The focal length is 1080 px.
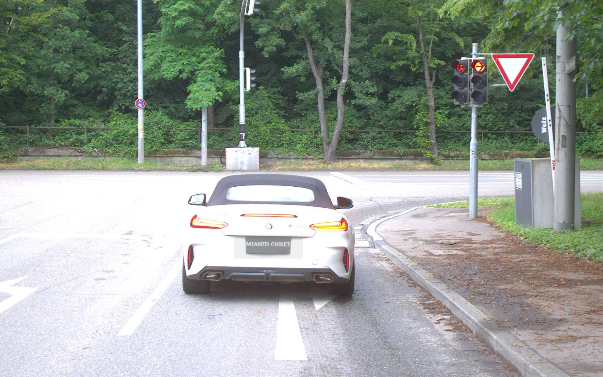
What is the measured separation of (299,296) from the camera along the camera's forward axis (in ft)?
38.5

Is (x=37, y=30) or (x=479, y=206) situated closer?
(x=479, y=206)

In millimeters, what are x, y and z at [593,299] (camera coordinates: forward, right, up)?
(10610, 2897, -1129)

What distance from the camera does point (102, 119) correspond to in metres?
48.6

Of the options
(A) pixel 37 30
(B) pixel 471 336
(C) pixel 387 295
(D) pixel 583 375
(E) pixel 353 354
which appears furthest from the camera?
(A) pixel 37 30

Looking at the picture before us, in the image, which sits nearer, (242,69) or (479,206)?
(479,206)

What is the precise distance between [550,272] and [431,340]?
177 inches

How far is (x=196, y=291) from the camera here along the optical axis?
1155cm

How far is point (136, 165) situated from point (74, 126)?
3.90 metres

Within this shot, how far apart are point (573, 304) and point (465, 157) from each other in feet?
122

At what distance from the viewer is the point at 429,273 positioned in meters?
13.1

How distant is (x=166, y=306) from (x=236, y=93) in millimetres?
37589

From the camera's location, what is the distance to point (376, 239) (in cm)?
1899

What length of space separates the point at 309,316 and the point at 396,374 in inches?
107

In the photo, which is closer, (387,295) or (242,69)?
(387,295)

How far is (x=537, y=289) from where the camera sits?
11547mm

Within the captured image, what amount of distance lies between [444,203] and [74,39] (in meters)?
24.2

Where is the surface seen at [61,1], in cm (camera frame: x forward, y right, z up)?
(4664, -1032, 790)

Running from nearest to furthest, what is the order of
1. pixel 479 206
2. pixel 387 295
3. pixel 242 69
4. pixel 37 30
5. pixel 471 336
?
1. pixel 471 336
2. pixel 387 295
3. pixel 479 206
4. pixel 37 30
5. pixel 242 69

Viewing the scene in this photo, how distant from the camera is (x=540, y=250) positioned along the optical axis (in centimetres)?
1583

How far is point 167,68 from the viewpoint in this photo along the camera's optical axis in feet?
154

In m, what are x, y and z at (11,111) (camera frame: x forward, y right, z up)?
(48.75, -13.06, 3.31)

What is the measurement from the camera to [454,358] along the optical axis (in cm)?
827
